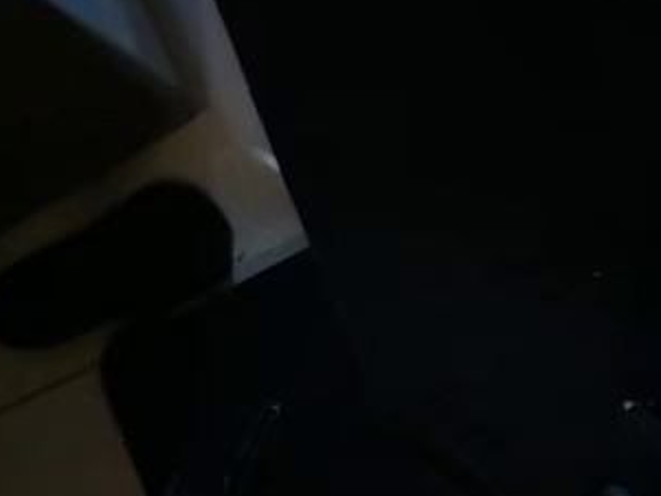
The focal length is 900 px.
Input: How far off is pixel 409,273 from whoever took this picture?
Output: approx. 0.661m
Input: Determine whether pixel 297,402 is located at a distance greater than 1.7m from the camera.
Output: nope
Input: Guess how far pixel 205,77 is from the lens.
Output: approx. 0.737m
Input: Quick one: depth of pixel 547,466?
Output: approx. 0.611m
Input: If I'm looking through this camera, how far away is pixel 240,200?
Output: approx. 0.715m
